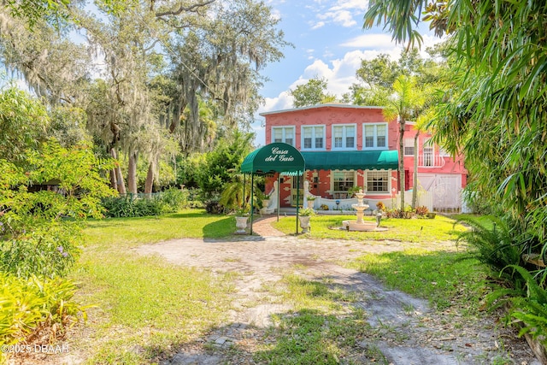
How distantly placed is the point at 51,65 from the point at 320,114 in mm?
13976

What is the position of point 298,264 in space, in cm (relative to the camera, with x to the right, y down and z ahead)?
(57, 184, 737)

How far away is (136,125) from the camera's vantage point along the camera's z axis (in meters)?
16.4

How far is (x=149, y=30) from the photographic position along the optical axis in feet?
53.8

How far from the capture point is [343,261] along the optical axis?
7625 millimetres

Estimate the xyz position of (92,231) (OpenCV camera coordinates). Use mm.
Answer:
(-6839, 1843, 12430)

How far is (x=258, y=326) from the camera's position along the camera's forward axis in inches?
162

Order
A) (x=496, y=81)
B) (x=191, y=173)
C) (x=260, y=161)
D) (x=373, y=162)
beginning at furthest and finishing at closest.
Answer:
(x=191, y=173), (x=373, y=162), (x=260, y=161), (x=496, y=81)

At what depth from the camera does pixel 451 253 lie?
845 centimetres

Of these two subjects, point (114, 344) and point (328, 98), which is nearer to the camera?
point (114, 344)

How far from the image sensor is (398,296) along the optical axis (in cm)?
529

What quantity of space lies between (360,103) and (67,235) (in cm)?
2781

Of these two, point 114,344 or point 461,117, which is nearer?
point 114,344

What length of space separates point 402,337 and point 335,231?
836cm

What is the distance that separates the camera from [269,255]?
8398 millimetres

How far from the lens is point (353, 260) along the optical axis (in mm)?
7789

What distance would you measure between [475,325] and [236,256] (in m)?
5.38

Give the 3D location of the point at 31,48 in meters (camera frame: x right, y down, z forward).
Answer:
(-10.54, -5.84, 14.30)

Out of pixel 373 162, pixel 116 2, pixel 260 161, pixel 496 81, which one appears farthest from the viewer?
pixel 373 162

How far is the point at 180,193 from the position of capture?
2239 cm

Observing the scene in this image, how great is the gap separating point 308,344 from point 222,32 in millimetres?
19412

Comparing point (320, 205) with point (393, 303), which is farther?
point (320, 205)

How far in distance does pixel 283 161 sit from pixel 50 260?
780 centimetres
